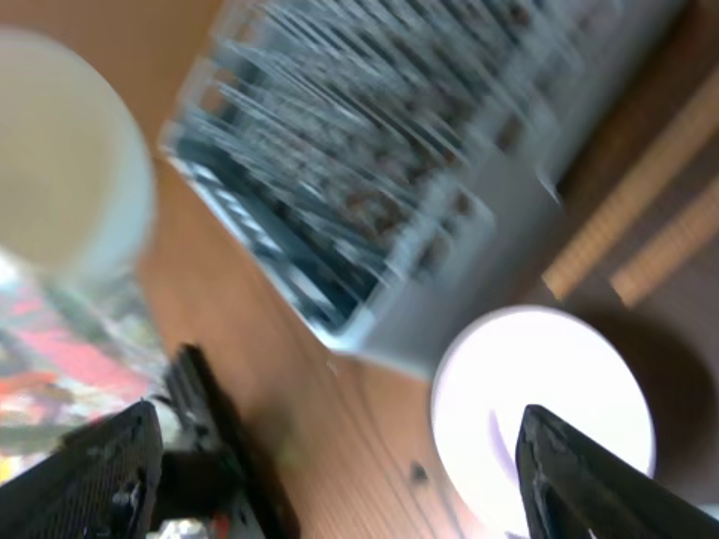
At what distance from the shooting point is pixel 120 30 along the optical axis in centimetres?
71.8

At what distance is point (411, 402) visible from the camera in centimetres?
38.7

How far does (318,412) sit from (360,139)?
0.274m

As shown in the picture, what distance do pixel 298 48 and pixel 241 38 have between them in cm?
8.2

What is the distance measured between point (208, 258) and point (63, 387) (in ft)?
1.921

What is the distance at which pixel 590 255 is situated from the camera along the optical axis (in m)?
0.325

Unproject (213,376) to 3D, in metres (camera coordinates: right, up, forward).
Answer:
(-0.179, -0.131, 0.585)

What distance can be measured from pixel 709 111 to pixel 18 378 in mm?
1152

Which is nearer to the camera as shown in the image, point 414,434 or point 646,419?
point 646,419

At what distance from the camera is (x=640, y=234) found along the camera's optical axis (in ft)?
1.012

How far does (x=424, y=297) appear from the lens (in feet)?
1.067

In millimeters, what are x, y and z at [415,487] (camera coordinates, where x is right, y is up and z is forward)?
(41, -162, 363)

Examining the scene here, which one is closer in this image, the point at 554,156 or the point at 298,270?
the point at 554,156

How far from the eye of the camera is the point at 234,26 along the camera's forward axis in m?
0.628

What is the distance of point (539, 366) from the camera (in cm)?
30.6

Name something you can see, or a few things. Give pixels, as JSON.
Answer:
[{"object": "cup", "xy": [23, 150]}]

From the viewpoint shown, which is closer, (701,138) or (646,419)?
(646,419)

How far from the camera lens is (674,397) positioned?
0.274 metres
